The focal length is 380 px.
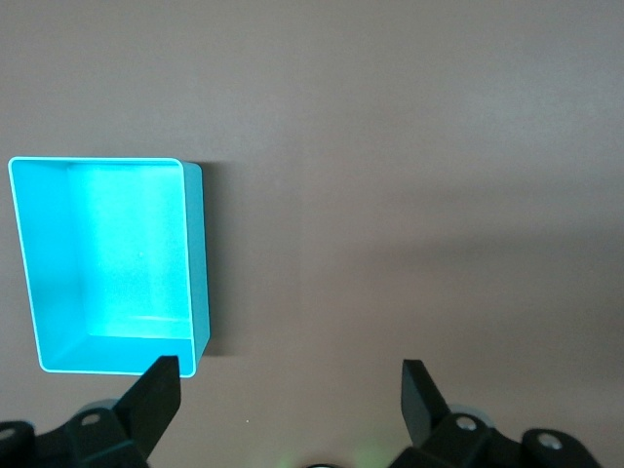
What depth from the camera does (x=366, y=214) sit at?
598 mm

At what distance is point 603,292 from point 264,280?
55.3cm

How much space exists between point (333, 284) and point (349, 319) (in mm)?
67

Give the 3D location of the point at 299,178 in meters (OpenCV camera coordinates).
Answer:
(-0.024, -0.092, 0.590)

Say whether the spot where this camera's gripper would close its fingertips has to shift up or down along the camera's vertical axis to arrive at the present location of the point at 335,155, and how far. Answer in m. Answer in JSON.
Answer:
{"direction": "up", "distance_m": 0.189}

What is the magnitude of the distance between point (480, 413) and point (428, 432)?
2.150 feet

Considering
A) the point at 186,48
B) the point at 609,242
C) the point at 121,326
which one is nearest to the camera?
the point at 186,48

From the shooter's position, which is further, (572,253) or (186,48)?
(572,253)

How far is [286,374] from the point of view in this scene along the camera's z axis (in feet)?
2.173

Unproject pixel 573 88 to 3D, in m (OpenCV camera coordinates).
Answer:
(0.379, -0.220, 0.548)

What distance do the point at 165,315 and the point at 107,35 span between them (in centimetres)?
44.7

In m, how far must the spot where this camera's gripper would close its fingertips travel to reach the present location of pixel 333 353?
0.506

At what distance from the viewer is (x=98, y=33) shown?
0.557m

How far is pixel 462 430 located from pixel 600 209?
635 mm

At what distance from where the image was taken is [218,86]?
0.566 metres

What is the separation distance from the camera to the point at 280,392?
26.38 inches

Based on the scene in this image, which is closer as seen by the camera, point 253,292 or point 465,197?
point 465,197

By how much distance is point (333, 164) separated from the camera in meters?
0.584

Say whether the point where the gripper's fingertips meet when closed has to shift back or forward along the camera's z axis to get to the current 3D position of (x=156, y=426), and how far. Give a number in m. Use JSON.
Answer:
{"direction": "back", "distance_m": 0.035}

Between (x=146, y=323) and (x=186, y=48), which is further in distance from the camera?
(x=146, y=323)

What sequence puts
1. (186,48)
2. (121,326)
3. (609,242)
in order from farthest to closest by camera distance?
(121,326)
(609,242)
(186,48)

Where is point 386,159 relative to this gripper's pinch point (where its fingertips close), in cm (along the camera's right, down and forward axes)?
(12.0, -18.3, 41.5)

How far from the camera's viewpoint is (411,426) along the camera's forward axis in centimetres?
13.5

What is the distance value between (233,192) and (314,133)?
0.157 m

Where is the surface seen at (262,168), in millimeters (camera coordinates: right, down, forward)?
(-82, -109, 589)

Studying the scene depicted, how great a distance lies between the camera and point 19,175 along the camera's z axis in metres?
0.519

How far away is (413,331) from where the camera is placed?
63.6cm
